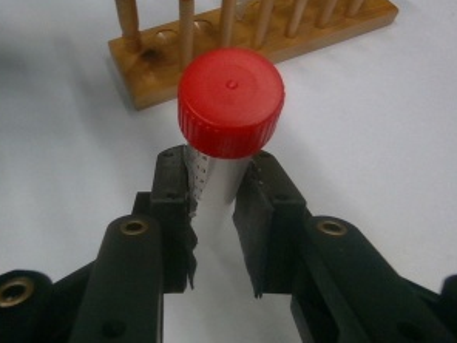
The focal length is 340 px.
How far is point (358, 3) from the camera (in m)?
0.267
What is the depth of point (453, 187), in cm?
21.2
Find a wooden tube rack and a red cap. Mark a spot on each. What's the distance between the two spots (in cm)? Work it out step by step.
Wooden tube rack: at (150, 65), depth: about 25.5 cm
Red cap: at (232, 93), depth: about 5.1 cm
Difference across the image: about 6.7 cm
Depth difference = 25.5 - 5.1 = 20.4 cm
Total distance = sqrt(difference across the image^2 + depth difference^2) = sqrt(6.7^2 + 20.4^2) = 21.5 cm
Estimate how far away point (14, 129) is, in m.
0.245
